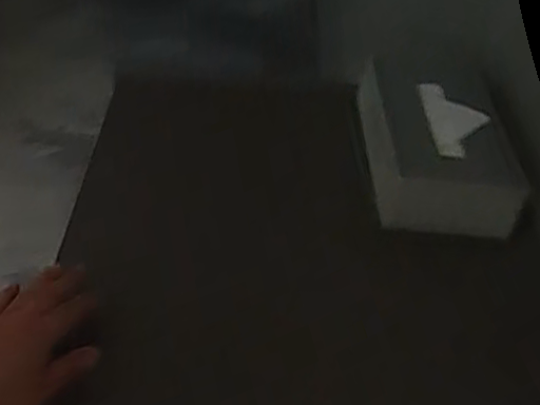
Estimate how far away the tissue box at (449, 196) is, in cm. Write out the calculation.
Edges: (357, 92), (519, 215)
Real span ≈ 20.5 cm
Span in pixels = sqrt((519 - 357)^2 + (215 - 92)^2) = 203 px
Focal length ≈ 690 px
Depth = focal length * real span / span in pixels = 690 * 20.5 / 203 = 69.7 cm
